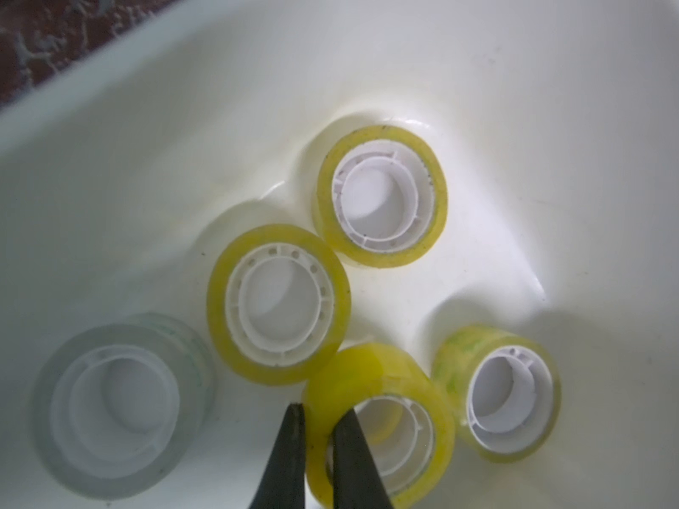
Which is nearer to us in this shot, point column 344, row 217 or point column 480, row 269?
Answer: point column 344, row 217
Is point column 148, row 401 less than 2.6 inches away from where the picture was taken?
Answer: No.
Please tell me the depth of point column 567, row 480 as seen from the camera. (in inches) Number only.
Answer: 4.1
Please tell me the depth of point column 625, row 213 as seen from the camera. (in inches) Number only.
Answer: 3.6
